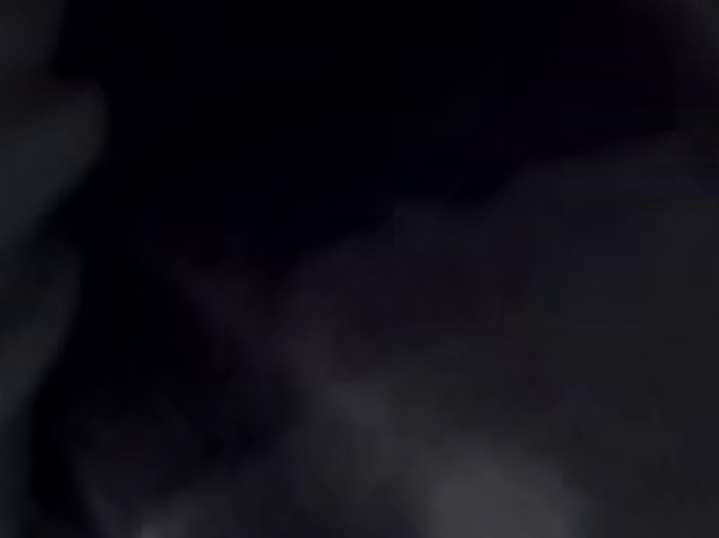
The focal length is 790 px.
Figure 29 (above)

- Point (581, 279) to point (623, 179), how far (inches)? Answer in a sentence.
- The real-world distance between point (581, 279) and point (623, 179) is approximately 0.5 in.
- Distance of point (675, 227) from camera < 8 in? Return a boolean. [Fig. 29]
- True
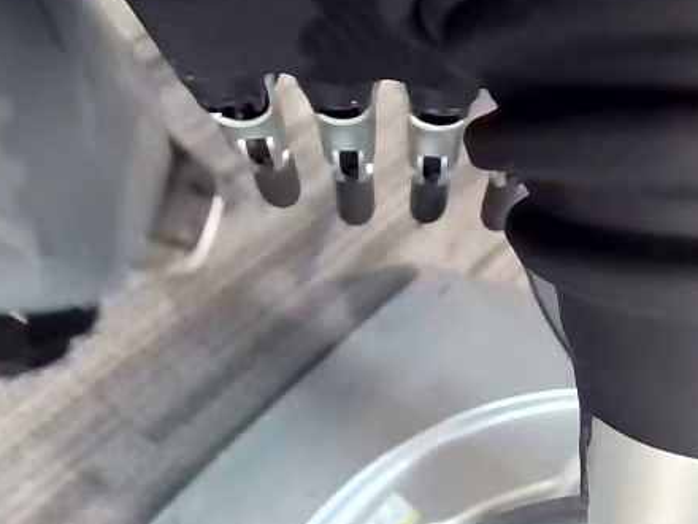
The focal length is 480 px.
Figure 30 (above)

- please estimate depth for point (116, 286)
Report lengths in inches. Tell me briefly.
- Looking through the camera, point (116, 286) is about 6.2 in away.
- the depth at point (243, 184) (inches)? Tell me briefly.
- From the lens, point (243, 184) is about 19.3 in away.
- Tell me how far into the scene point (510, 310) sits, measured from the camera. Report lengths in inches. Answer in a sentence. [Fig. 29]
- Relative to the camera, point (510, 310) sits at a depth of 3.1 in.
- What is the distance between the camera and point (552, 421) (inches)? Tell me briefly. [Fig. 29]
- In camera coordinates, point (552, 421) has a depth of 2.9 in.
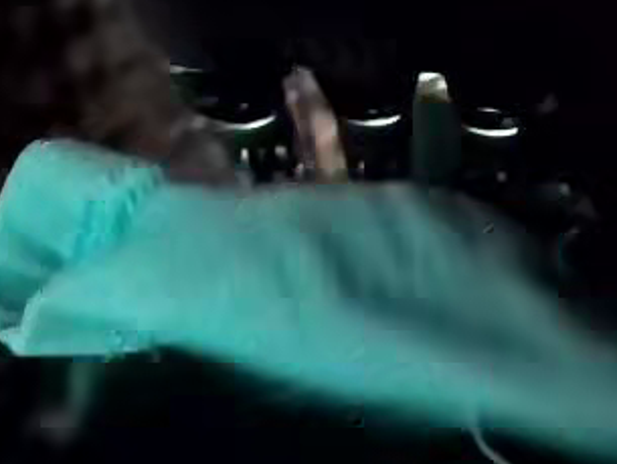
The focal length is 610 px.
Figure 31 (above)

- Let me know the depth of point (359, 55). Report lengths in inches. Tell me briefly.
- The distance from the camera to point (359, 55) is 3.1 in.
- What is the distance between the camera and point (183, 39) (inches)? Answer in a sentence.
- From where the picture was taken, point (183, 39) is about 3.6 in away.
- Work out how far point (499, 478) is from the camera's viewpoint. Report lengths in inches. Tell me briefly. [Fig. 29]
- Point (499, 478) sits 2.8 in from the camera.
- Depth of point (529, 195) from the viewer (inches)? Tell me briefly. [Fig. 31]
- The camera is separated from point (529, 195) by 3.7 in.
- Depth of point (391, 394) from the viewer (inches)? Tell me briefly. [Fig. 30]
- Judging by eye, point (391, 394) is 15.9 in from the camera.
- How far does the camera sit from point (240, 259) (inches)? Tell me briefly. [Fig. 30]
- Point (240, 259) sits 19.6 in from the camera.
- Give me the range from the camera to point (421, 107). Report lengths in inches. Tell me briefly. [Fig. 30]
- The z-distance from the camera to point (421, 107) is 5.5 in.
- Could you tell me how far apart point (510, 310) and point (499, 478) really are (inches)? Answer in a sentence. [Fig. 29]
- Measured in 3D, the distance from point (510, 310) to point (499, 478) is 0.6 in.
